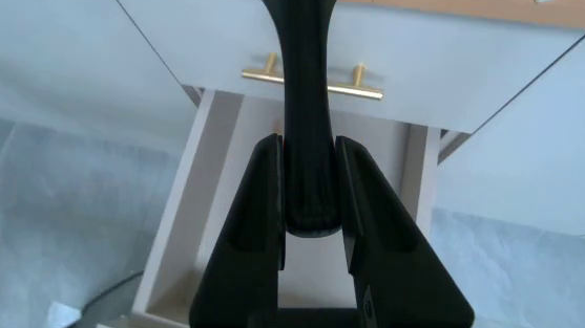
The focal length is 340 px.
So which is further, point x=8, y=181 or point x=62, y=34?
Point x=8, y=181 is farther.

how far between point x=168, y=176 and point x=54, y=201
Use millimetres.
Straight line: 369 mm.

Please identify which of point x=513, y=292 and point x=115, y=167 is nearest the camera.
The nearer one is point x=513, y=292.

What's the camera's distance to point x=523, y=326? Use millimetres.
Looks like 818 mm.

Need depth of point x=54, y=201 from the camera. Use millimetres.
Maybe 1049 mm.

